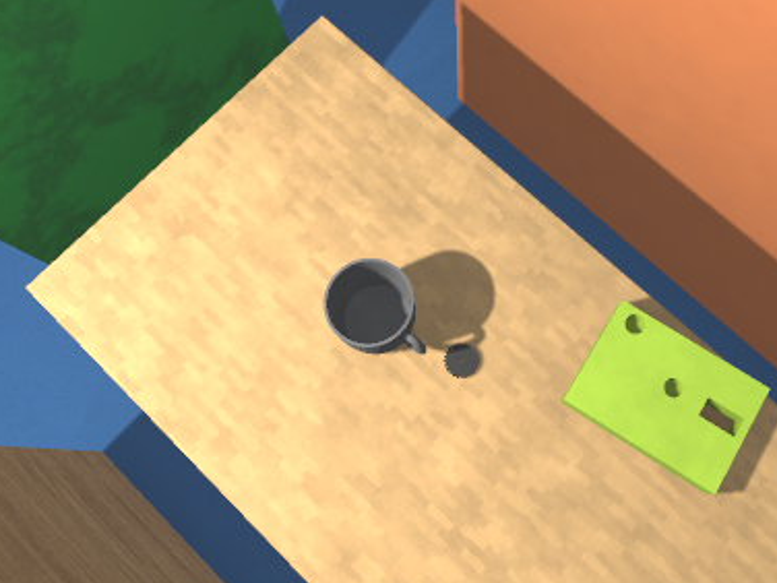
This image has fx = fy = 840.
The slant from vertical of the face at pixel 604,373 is 90 deg.
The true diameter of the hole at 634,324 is 2.3 centimetres.
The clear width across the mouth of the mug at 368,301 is 9.0 centimetres.
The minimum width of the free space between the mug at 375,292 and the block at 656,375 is 16.3 centimetres.
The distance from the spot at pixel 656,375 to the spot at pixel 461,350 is 22.4 centimetres.
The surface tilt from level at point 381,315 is 0 deg.
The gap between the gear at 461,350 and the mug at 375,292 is 3.3 centimetres.
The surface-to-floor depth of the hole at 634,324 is 1.7 centimetres.
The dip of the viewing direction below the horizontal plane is 77 deg.
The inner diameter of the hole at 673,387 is 2.1 centimetres.
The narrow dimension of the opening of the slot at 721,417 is 2.3 centimetres.
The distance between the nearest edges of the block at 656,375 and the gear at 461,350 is 10.3 centimetres.
